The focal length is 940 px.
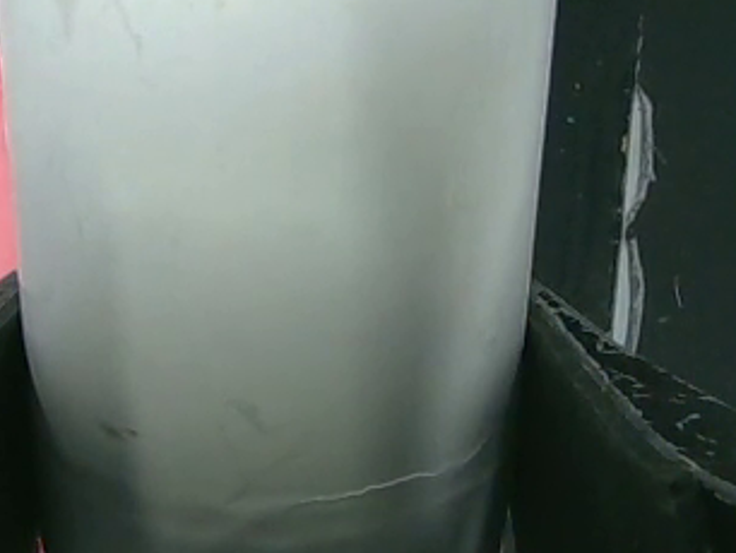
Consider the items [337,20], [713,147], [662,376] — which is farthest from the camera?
[713,147]

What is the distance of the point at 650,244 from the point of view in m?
0.36

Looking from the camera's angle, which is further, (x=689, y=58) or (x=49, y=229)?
(x=689, y=58)

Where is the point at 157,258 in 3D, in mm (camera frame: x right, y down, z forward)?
(-20, -2, 89)

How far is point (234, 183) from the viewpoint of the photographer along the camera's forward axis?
0.279 ft

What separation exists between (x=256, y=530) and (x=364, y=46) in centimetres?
5.1

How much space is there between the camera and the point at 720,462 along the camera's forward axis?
0.265 ft

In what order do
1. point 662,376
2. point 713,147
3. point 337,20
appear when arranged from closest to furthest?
1. point 337,20
2. point 662,376
3. point 713,147

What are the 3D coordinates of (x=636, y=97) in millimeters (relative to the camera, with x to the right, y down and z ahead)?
(108, -73, 379)

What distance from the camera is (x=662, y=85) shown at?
0.38 meters

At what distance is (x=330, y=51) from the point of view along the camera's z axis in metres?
0.08

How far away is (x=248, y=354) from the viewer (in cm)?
9.2

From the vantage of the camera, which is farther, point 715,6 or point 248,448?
point 715,6

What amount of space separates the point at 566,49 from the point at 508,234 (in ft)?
1.00

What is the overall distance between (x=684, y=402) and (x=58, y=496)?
0.07 m

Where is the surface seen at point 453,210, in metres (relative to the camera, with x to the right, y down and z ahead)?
(0.008, -0.007, 0.093)

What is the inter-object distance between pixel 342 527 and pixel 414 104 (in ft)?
0.15

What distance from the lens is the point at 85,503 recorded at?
4.15 inches

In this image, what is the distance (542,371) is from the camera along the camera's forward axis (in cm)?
11.3

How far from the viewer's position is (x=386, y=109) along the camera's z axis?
0.09m

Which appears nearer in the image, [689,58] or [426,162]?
[426,162]

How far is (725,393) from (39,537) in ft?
0.92
